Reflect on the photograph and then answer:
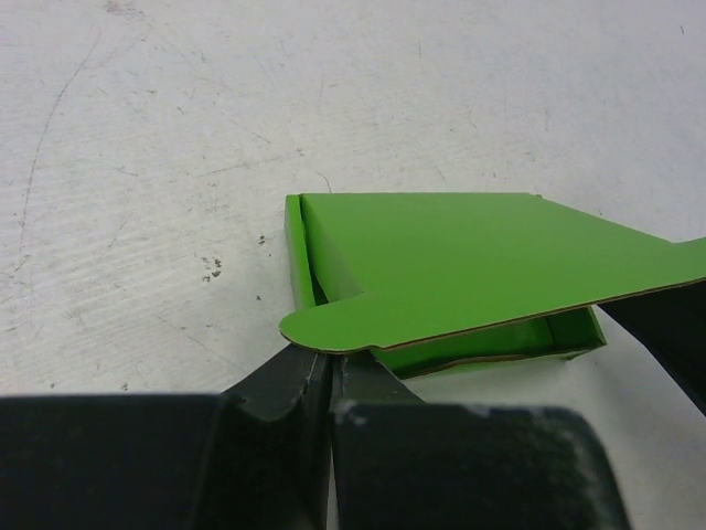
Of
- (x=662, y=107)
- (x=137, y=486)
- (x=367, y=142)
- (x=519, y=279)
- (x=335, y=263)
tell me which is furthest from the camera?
(x=662, y=107)

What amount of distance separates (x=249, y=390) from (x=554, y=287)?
0.086 metres

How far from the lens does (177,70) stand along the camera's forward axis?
231 mm

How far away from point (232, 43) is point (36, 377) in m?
0.202

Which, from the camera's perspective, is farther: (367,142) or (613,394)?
(367,142)

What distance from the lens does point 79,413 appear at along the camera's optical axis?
1.28 inches

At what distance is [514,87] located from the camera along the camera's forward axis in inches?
11.94

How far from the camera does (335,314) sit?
11.0 cm

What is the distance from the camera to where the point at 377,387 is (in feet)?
0.267

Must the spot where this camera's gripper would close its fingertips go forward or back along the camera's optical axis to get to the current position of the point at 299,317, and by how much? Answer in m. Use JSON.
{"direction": "back", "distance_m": 0.040}

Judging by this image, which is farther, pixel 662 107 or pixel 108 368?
pixel 662 107

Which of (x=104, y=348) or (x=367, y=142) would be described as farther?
(x=367, y=142)

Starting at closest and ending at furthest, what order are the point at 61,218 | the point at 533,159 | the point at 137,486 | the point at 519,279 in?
the point at 137,486, the point at 519,279, the point at 61,218, the point at 533,159

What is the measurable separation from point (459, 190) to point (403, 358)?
108 mm

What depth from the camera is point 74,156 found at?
0.629 ft

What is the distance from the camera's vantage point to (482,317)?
0.106m

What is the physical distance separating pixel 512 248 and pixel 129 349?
142mm

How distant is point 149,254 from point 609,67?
14.93 inches

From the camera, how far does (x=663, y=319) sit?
16.6cm

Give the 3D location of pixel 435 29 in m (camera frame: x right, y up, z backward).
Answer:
(0.062, 0.175, -0.314)

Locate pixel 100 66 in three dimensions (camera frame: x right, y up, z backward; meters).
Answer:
(-0.128, 0.104, -0.219)

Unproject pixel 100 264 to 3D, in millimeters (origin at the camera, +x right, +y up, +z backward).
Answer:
(-100, 2, -172)

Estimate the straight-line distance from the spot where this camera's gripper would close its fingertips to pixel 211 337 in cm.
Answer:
5.5

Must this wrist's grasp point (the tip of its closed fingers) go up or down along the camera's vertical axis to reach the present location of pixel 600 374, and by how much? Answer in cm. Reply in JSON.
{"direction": "down", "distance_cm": 3.4}

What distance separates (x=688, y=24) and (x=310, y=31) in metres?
0.412

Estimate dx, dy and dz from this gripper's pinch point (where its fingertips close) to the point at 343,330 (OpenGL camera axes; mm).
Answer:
(3, 3, 47)

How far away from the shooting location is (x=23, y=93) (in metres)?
0.200
